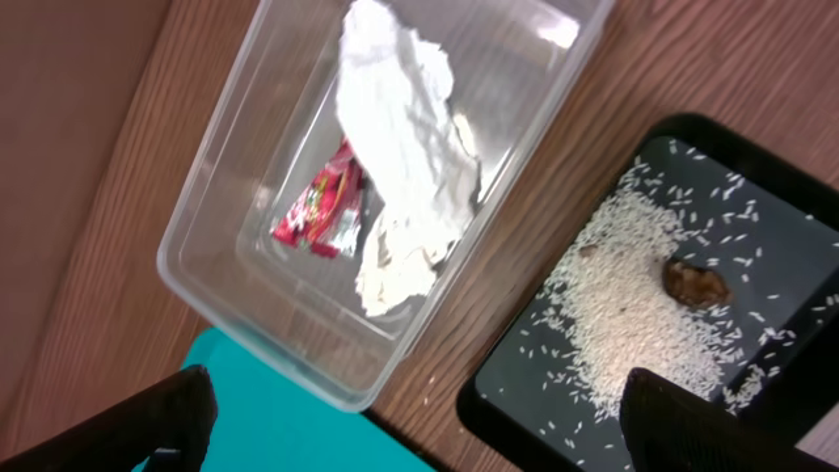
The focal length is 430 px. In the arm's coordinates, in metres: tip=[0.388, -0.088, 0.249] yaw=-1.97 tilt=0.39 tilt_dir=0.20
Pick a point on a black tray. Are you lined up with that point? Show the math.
Black tray: at (507, 408)
Where the gripper would land: (490, 244)
Error right in the picture: about 0.018 m
Error up in the picture: about -0.136 m
Picture right, in the arm's axes = (cos(yaw), sin(yaw)) = (cos(-1.97), sin(-1.97)) = (-0.389, -0.921)
Picture up, in the arm's axes = (-sin(yaw), cos(yaw)) = (0.921, -0.389)
Move = error right * picture right + error up * picture up = 0.018 * (-0.389, -0.921) + (-0.136) * (0.921, -0.389) = (-0.132, 0.036) m
New position = tip + move = (0.388, -0.088) + (-0.132, 0.036) = (0.256, -0.052) m
Distance to move = sqrt((-0.132)^2 + 0.036^2) = 0.137 m
Lined up (within 0.02 m)? 0.137 >= 0.02, so no
